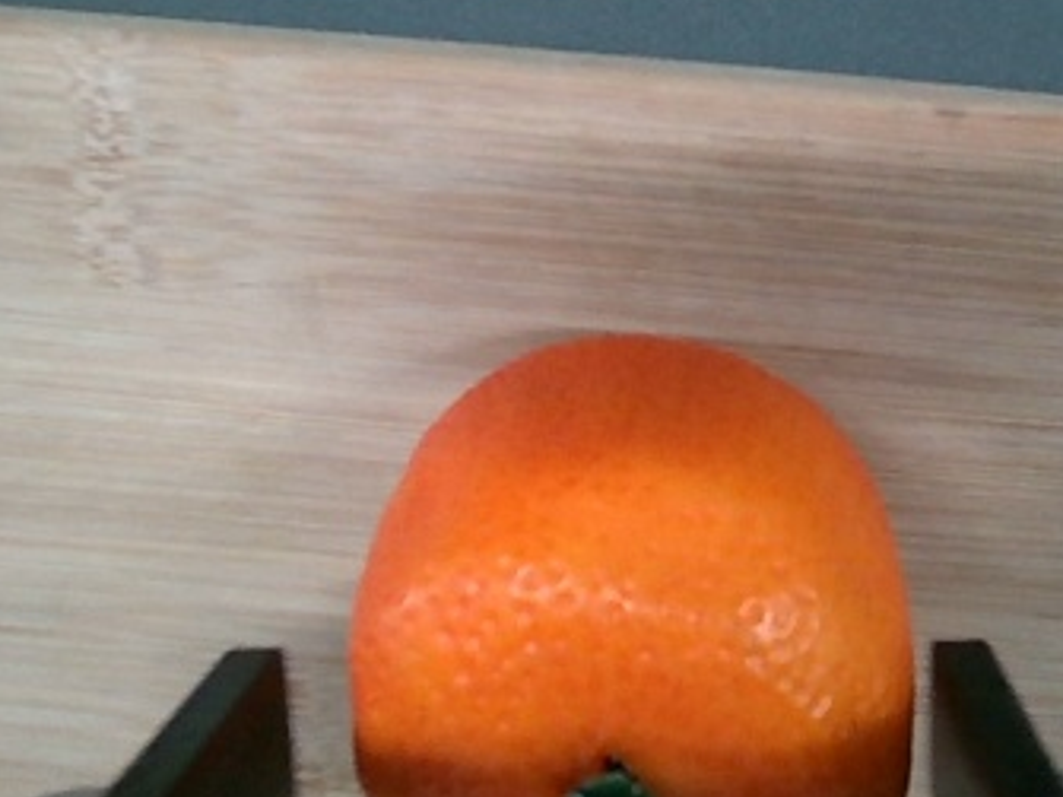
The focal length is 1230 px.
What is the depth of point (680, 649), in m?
0.122
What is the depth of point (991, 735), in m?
0.128
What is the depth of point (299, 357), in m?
0.171
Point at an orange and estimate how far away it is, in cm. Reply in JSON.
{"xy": [636, 646], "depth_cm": 12.1}
